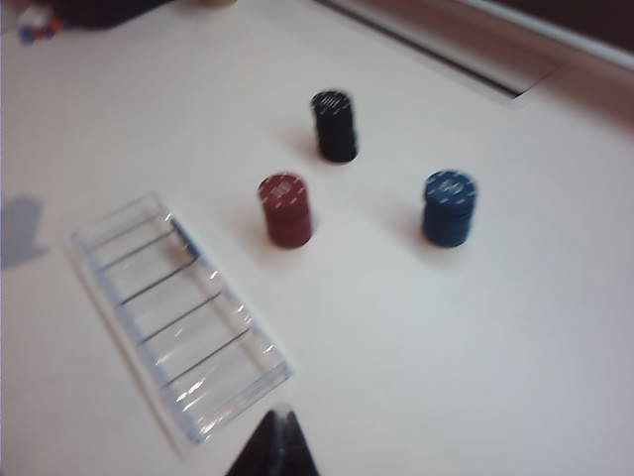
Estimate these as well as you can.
(1) Please report the distance between the lens and point <385, 48>. Answer in centimetres.
Solution: approximately 58.0 centimeters
(2) What's the distance to point <547, 156> from the camera position (centimetres)?
Solution: approximately 44.2 centimeters
(3) In this image, is point <143, 458> over 20 centimeters away from the camera?
Solution: yes
(4) Estimate the distance between the camera and point <91, 331>. Answer in centimetres.
Solution: approximately 34.3 centimeters
(5) Depth of point <40, 392> from the viewer (centimetres)?
Solution: approximately 31.5 centimeters
(6) I'm wondering how far point <143, 458> is from point <91, 331>. Answer in centimetres.
Solution: approximately 10.8 centimeters
(7) When you look at this photo, can you tell me which of the two, point <232, 253> or point <149, 165>, is positioned farther away from the camera that took it?
Solution: point <149, 165>
